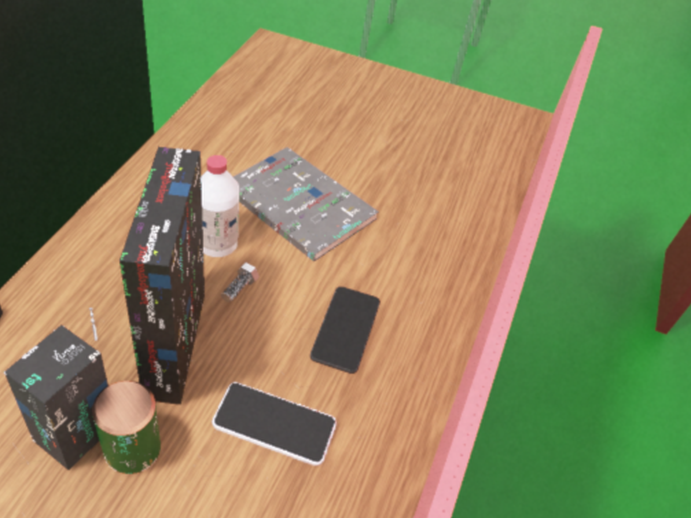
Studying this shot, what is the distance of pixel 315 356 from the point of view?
1002mm

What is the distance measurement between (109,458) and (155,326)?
0.599 feet

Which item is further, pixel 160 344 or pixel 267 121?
pixel 267 121

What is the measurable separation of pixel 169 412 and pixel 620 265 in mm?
1716

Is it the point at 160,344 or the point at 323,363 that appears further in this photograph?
the point at 323,363

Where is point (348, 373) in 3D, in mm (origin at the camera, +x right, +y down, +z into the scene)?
(2, 164, 999)

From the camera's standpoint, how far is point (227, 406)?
92.6cm

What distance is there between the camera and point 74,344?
2.545 ft

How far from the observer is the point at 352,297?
1.09 metres

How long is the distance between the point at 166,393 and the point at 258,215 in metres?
0.39

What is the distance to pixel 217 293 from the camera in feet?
3.50

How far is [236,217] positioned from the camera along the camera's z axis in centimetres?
108.6

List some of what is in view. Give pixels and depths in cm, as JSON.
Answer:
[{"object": "book", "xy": [302, 204], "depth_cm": 120.5}, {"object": "box", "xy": [59, 395], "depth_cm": 73.8}, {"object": "bolt", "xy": [242, 279], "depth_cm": 106.2}, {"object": "bottle", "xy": [220, 209], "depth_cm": 104.2}]

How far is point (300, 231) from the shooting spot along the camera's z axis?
1.16 meters

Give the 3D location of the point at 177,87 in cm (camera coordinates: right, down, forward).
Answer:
(-64.4, -65.9, 260.8)

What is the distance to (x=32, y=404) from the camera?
0.75 m

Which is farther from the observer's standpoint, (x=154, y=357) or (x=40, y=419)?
(x=154, y=357)

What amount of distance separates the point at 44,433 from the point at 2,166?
2.702 feet
